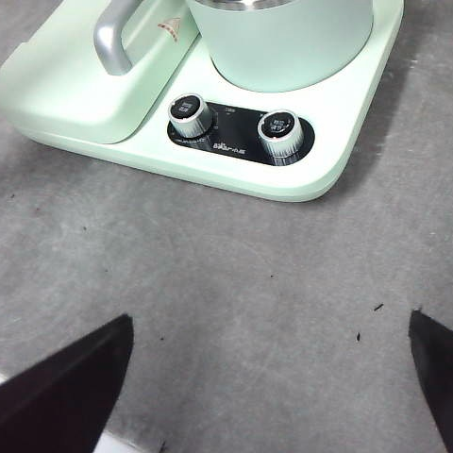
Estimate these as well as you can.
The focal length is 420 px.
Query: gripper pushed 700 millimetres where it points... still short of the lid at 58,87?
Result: No
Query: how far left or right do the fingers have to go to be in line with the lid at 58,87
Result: Left 19.3 centimetres
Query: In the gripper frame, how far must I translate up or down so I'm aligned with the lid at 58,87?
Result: Up 4.8 centimetres
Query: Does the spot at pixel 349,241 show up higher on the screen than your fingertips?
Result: Yes
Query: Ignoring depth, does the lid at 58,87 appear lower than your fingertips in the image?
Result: No
